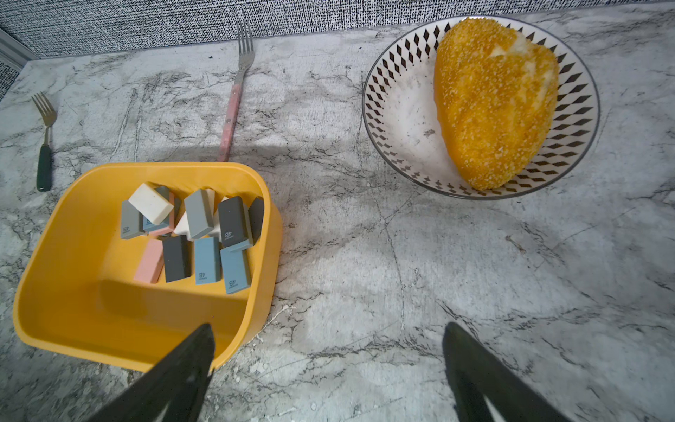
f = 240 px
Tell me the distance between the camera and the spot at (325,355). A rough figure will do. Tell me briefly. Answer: Roughly 8 in from the viewpoint.
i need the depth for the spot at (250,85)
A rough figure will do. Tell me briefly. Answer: 14 in, roughly.
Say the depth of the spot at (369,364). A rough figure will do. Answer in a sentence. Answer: That's 8 in.
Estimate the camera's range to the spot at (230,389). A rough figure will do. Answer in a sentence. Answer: I'd say 9 in.
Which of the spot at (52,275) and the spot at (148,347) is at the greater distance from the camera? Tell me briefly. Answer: The spot at (52,275), by depth.
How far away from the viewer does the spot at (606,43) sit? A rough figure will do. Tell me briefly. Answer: Close to 10 in.
